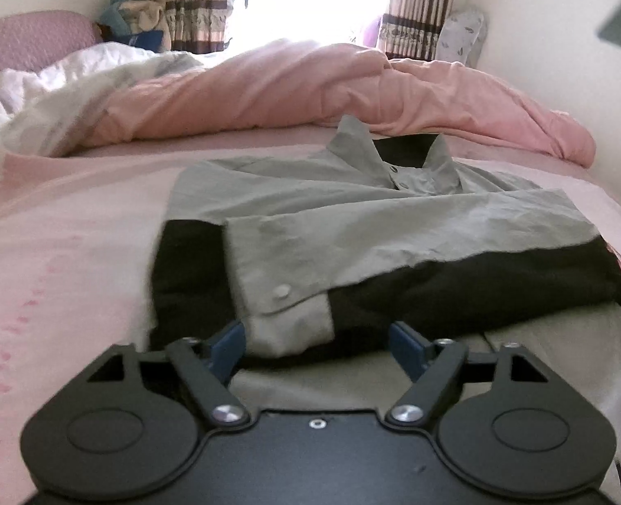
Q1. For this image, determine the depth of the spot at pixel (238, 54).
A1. The spot at pixel (238, 54) sits about 46.1 centimetres away.

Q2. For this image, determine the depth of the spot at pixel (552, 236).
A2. The spot at pixel (552, 236) sits about 27.0 centimetres away.

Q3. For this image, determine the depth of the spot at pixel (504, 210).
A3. The spot at pixel (504, 210) sits about 30.2 centimetres away.

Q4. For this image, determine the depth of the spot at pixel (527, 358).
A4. The spot at pixel (527, 358) sits about 7.4 centimetres away.

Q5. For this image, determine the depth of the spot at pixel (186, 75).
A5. The spot at pixel (186, 75) sits about 44.7 centimetres away.

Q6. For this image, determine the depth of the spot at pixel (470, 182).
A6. The spot at pixel (470, 182) sits about 37.3 centimetres away.

